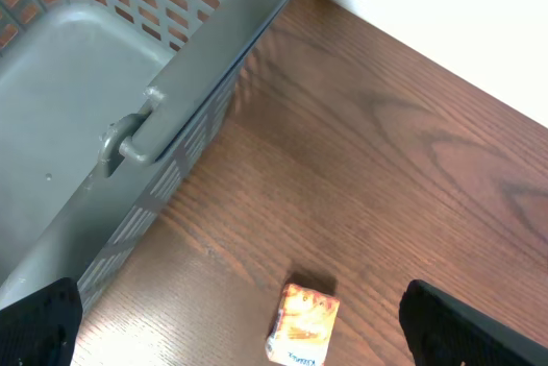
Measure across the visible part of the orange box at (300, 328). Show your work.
True size ≈ 5.2 cm
Endpoints: (277, 321), (329, 337)
Size in pixels = √((329 - 277)² + (337 - 321)²) = 54 px
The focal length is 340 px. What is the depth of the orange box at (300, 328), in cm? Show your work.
Depth = focal length · true size / size in pixels = 340 · 5.2 / 54 = 32.7 cm
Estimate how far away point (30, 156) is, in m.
0.365
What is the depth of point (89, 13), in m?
0.400
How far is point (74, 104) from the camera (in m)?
0.379
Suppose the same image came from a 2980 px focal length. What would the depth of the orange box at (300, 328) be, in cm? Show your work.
Depth = focal length · true size / size in pixels = 2980 · 5.2 / 54 = 287.0 cm
